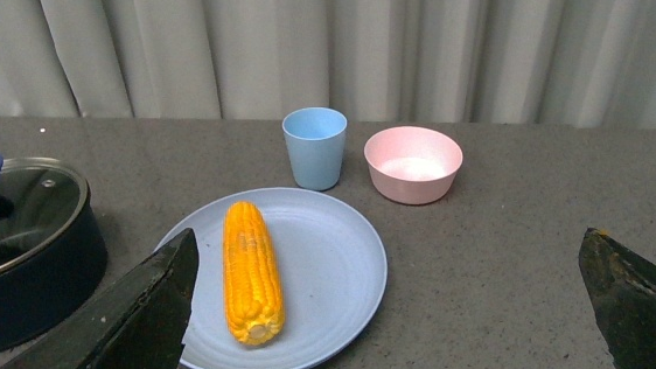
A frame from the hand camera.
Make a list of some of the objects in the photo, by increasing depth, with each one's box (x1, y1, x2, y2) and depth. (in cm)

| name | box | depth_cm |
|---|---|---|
| yellow corn cob | [223, 201, 285, 344] | 36.5 |
| blue cup | [282, 107, 347, 192] | 59.6 |
| pink bowl | [364, 126, 463, 204] | 61.7 |

